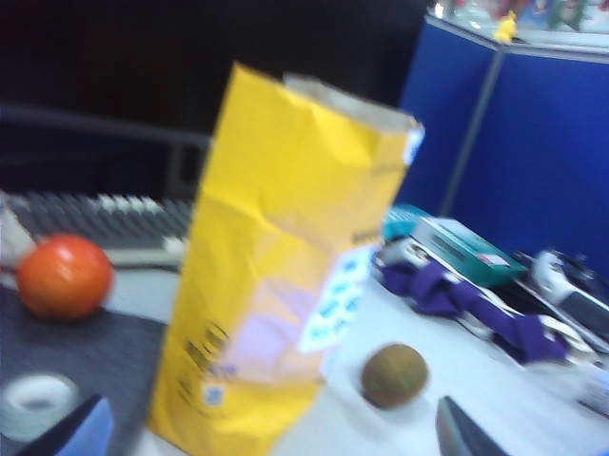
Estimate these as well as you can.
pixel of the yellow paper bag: (285, 237)
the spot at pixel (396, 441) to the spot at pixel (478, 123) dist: 0.785 m
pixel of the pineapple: No pineapple in this image
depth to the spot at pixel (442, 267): 0.663 m
